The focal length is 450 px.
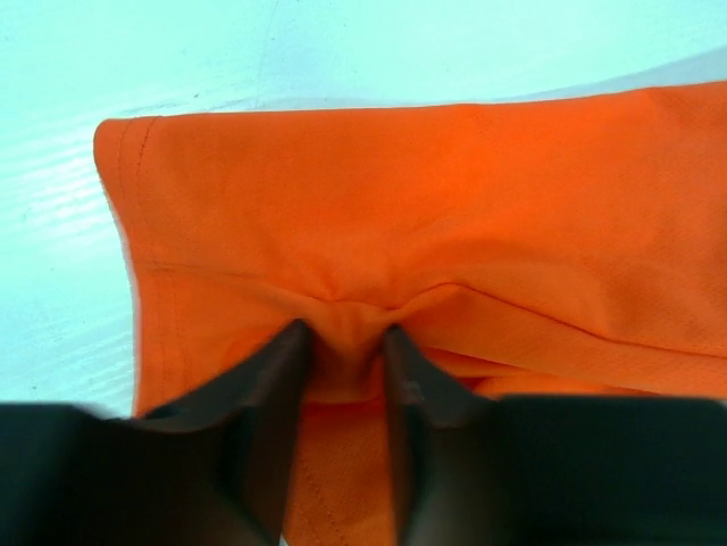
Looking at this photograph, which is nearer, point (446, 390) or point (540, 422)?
point (540, 422)

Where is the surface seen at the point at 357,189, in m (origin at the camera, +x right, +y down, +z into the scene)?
(-0.001, -0.032, 0.156)

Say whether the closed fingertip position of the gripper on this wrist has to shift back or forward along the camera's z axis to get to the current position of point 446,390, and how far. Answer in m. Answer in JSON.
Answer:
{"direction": "back", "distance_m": 0.062}

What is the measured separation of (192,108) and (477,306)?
0.121 m

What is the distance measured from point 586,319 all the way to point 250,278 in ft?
0.391

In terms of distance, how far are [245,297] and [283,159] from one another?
4.9 centimetres

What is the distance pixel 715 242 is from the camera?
0.172m

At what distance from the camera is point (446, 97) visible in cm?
17.1

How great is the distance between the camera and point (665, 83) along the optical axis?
7.42 inches

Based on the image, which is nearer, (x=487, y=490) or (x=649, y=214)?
(x=487, y=490)

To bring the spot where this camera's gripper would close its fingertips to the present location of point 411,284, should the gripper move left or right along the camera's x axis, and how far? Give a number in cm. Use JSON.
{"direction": "right", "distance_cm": 2.4}

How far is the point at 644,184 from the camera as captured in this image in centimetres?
17.0

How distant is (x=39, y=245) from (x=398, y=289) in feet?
0.402

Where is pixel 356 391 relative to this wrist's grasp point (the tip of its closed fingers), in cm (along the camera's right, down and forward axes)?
(0.4, 2.2, 0.5)

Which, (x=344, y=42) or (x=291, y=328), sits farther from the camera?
(x=344, y=42)

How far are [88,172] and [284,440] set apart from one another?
0.115 metres

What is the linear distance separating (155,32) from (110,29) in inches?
0.55

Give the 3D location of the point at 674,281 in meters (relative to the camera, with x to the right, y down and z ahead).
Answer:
(0.120, 0.000, 0.167)

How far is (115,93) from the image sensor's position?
0.491 ft

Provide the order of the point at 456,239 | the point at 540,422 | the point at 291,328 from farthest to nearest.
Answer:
the point at 456,239 → the point at 291,328 → the point at 540,422

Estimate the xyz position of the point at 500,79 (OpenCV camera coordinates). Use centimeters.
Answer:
(5.6, -8.0, 17.5)

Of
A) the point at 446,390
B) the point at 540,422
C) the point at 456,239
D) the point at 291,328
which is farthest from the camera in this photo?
the point at 456,239

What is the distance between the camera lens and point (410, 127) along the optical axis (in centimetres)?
16.0

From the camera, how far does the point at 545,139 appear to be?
0.167 m

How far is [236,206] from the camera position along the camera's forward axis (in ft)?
0.489

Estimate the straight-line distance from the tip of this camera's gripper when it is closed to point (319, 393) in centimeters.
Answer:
2.4

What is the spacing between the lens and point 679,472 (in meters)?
0.031
